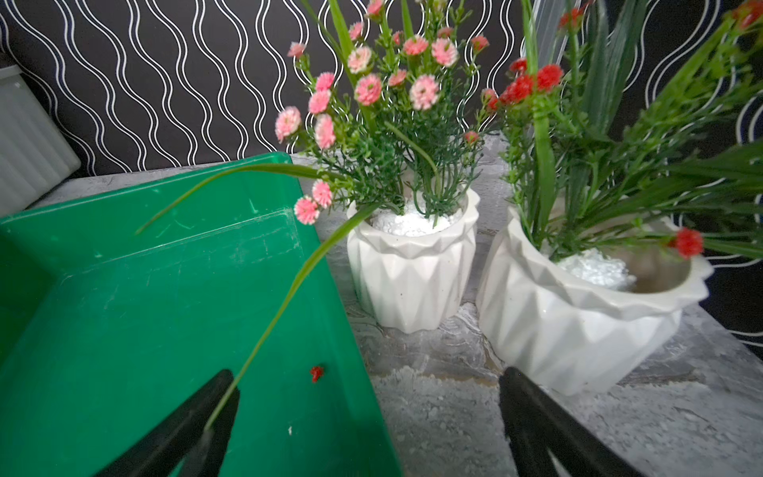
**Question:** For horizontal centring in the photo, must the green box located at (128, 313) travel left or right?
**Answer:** right

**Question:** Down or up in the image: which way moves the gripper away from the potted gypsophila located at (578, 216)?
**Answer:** down

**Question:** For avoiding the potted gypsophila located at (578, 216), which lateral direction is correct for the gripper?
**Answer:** left

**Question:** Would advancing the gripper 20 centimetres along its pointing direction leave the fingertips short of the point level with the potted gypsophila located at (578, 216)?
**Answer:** no

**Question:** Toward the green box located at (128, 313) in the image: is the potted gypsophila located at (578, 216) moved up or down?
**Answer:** down

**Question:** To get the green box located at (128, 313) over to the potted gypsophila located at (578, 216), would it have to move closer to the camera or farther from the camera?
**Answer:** closer

